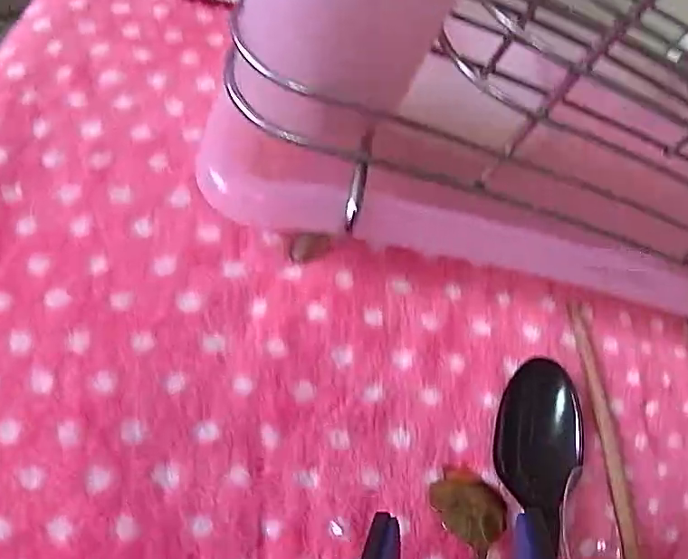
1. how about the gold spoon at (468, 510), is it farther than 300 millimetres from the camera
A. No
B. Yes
A. No
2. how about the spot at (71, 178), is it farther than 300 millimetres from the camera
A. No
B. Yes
A. No
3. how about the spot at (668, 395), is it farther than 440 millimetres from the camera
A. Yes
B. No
B. No
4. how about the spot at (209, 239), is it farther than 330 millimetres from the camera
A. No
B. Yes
A. No
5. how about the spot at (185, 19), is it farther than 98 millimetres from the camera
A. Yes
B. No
A. Yes
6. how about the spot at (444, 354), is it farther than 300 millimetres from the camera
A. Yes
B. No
B. No
